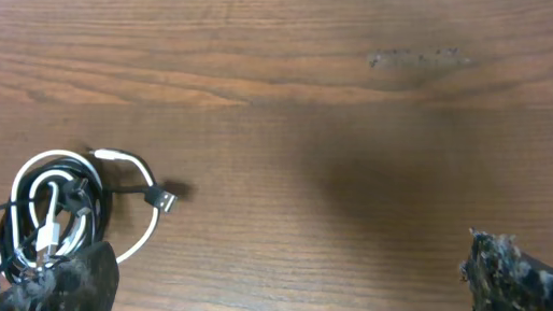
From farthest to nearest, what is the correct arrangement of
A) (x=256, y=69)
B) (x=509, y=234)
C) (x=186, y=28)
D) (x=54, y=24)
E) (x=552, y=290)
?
(x=54, y=24), (x=186, y=28), (x=256, y=69), (x=509, y=234), (x=552, y=290)

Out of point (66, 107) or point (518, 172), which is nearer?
point (518, 172)

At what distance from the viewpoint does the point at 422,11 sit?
295mm

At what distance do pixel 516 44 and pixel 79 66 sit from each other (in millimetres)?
380

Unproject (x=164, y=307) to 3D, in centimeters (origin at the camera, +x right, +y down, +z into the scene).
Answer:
(-7.8, 10.5, 24.4)

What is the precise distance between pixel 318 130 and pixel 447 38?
134 mm

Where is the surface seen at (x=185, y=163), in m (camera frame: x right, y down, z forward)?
(-0.071, 0.006, 0.278)

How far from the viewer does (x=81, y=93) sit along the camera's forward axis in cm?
31.4

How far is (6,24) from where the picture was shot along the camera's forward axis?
35.5 centimetres

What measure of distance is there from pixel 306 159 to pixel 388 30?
0.443ft

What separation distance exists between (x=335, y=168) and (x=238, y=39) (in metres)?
0.146

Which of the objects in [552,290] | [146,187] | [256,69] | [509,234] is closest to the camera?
[552,290]

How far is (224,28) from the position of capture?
0.316m

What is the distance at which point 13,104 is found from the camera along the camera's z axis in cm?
31.9

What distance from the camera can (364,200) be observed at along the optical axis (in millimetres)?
249

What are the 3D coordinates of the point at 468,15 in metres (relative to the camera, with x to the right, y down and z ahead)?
(0.163, -0.118, 0.288)

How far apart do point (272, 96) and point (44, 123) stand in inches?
7.96

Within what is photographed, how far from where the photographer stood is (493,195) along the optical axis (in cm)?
23.9

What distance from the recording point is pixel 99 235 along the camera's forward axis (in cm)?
25.8

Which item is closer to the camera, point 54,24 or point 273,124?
point 273,124

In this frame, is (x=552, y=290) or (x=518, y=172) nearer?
(x=552, y=290)

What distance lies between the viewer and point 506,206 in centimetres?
23.5

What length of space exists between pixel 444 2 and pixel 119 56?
294mm
